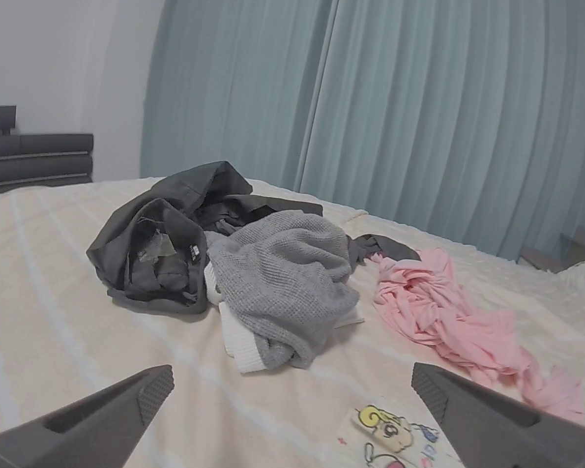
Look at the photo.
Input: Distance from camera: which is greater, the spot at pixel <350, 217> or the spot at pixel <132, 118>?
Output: The spot at pixel <132, 118>.
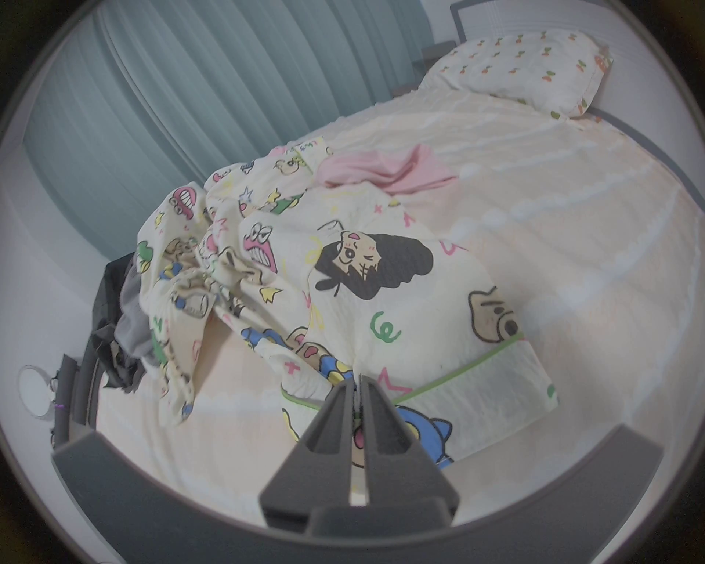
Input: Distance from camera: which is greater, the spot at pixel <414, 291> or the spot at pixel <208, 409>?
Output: The spot at pixel <208, 409>.
